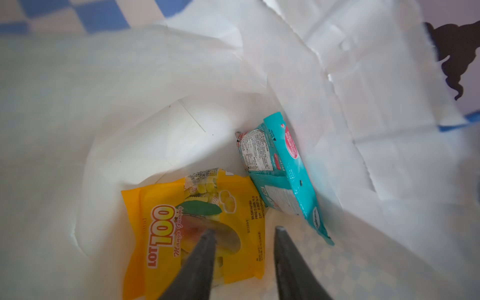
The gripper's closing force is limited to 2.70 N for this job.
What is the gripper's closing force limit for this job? The closing force limit is 2.70 N.
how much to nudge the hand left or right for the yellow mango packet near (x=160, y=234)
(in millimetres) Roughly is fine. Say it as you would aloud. Left: one hundred four millimetres.
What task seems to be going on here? Putting packets in or taking them out of a bag
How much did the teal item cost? Can't tell from the photo
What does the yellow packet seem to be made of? It seems to be made of thin, shiny plastic film.
